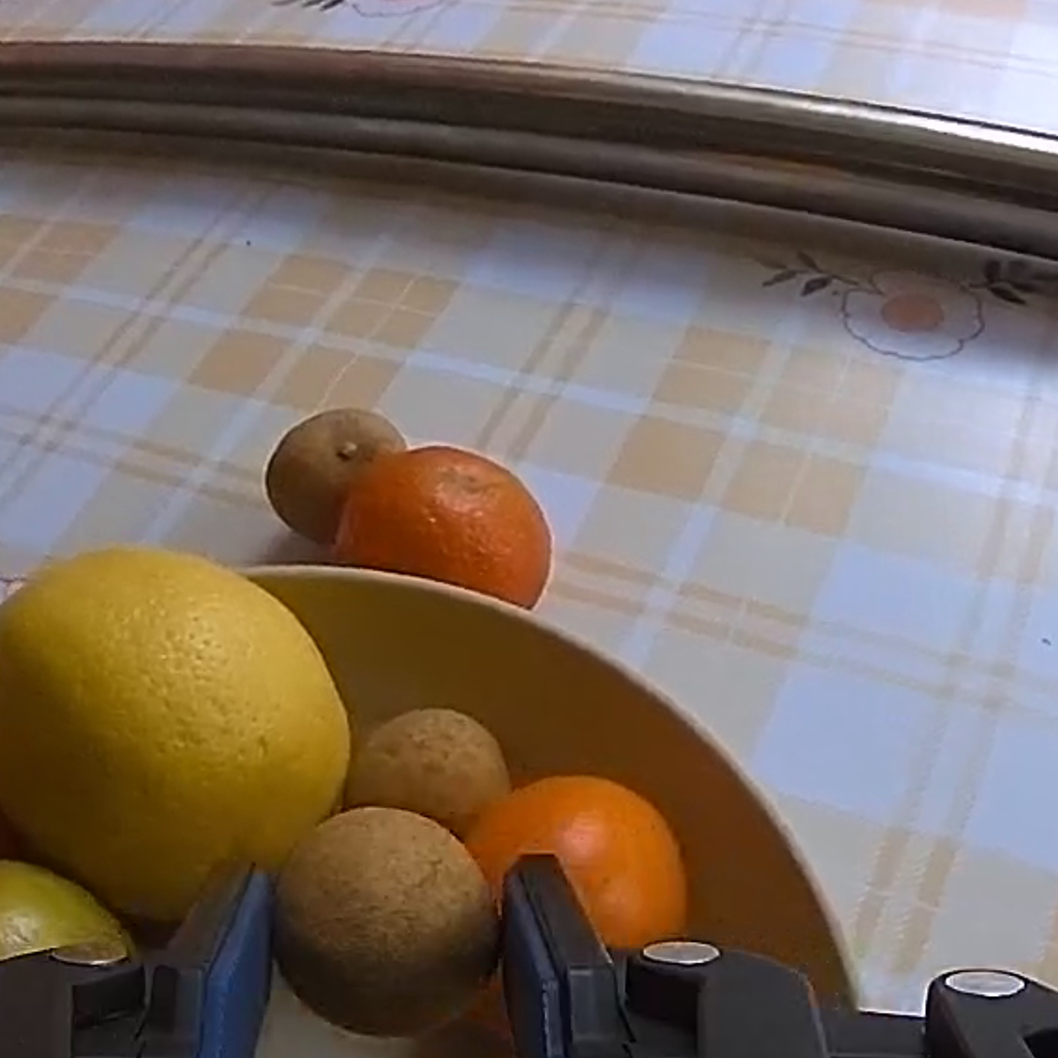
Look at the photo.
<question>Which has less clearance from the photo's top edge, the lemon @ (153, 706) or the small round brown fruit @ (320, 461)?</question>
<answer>the small round brown fruit</answer>
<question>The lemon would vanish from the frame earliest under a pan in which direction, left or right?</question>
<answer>right</answer>
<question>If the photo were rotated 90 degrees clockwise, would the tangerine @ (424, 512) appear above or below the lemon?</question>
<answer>below</answer>
